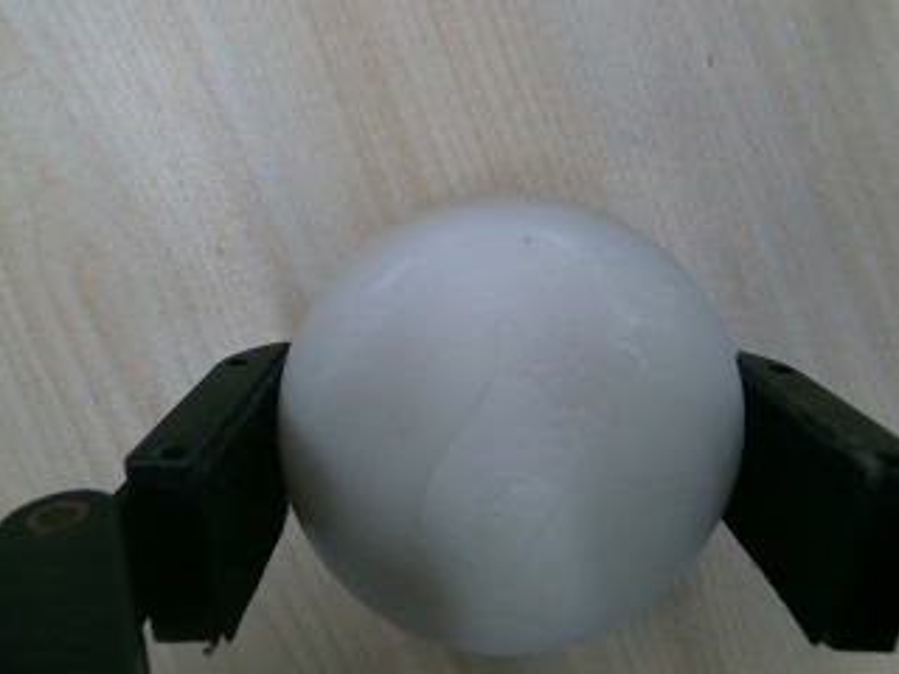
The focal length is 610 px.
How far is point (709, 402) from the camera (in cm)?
7.7
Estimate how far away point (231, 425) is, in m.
0.074
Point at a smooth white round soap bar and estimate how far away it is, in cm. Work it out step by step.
Position in the image: (515, 405)
Edge pixels: (349, 587), (672, 263)
Span in pixels = sqrt((672 - 349)^2 + (587 - 263)^2) = 457 px
Actual span ≈ 6.0 cm
Depth = focal length * actual span / span in pixels = 610 * 6.0 / 457 = 8.0 cm
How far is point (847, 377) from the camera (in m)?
0.116
